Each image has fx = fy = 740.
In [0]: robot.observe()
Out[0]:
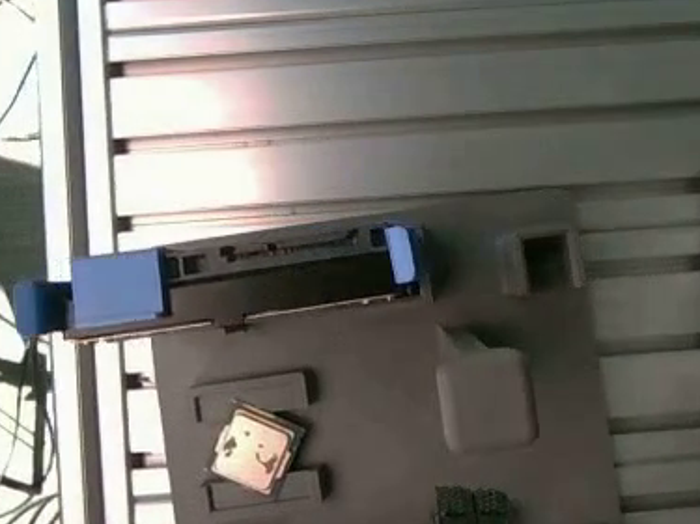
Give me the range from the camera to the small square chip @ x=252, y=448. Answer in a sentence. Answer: The distance between the lens and the small square chip @ x=252, y=448 is 35.9 cm.
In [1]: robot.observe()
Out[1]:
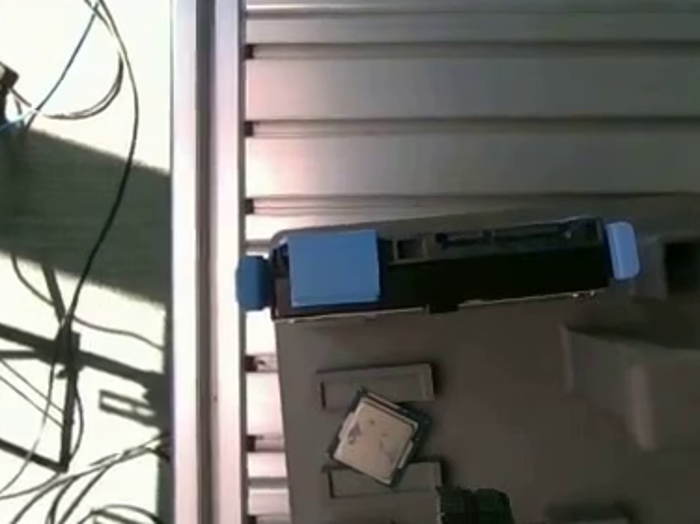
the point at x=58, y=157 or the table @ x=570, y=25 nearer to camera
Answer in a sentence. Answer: Comparing how far the point at x=58, y=157 and the table @ x=570, y=25 are from the camera, the nearer is the table @ x=570, y=25.
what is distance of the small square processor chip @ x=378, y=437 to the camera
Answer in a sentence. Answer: The estimated depth of the small square processor chip @ x=378, y=437 from the camera is 35.4 cm.
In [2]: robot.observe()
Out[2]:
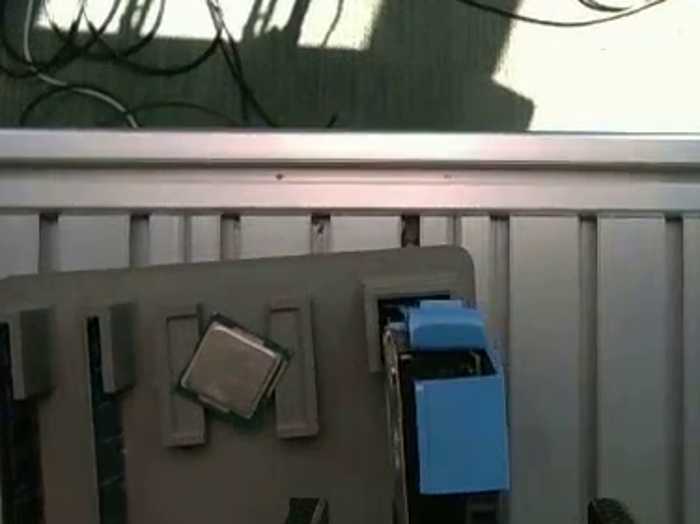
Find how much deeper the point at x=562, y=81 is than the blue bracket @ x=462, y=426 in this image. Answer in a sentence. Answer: How much farther the point at x=562, y=81 is than the blue bracket @ x=462, y=426 from the camera: 98.8 cm.
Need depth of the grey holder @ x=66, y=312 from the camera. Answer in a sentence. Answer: From the lens, the grey holder @ x=66, y=312 is about 32.7 cm away.
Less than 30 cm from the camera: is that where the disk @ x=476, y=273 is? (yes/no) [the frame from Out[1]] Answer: Yes
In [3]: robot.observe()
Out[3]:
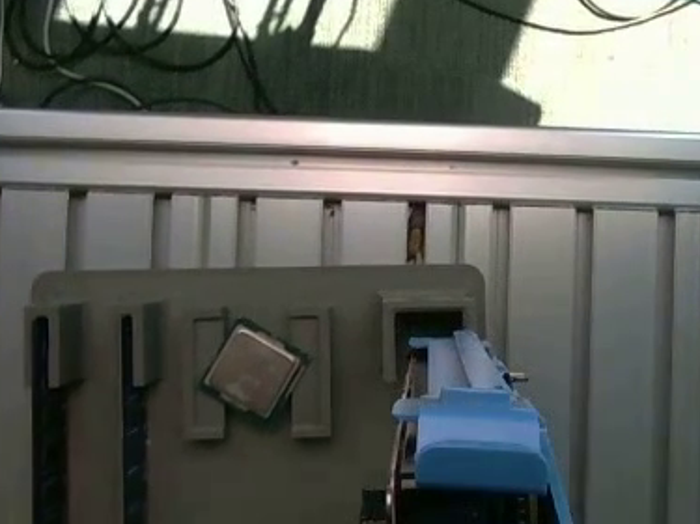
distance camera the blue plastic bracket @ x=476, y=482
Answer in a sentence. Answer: The blue plastic bracket @ x=476, y=482 has a depth from the camera of 11.0 cm.
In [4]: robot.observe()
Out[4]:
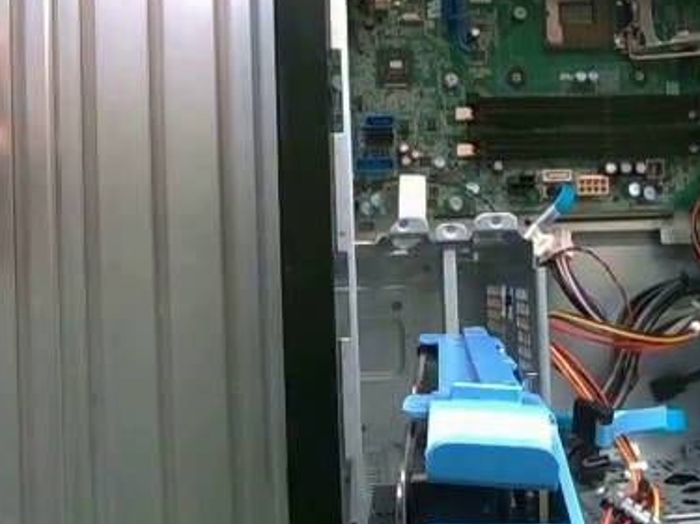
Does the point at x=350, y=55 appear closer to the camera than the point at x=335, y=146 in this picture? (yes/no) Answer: No
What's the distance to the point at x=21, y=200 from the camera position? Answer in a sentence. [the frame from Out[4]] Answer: The distance from the camera to the point at x=21, y=200 is 44.6 cm.
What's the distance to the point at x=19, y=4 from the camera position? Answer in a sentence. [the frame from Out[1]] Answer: Looking through the camera, the point at x=19, y=4 is about 126.0 cm away.
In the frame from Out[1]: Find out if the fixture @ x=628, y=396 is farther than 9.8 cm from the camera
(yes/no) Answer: Yes
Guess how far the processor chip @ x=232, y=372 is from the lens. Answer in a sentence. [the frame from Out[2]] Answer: From where the picture was taken, the processor chip @ x=232, y=372 is about 31.2 cm away.
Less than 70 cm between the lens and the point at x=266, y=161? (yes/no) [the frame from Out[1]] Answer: Yes
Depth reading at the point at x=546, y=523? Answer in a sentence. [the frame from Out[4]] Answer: Looking through the camera, the point at x=546, y=523 is about 11.2 cm away.
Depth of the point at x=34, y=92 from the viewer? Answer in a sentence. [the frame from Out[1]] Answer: The camera depth at the point at x=34, y=92 is 125.9 cm.
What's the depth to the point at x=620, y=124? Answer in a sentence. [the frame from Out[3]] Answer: Looking through the camera, the point at x=620, y=124 is about 117.2 cm away.
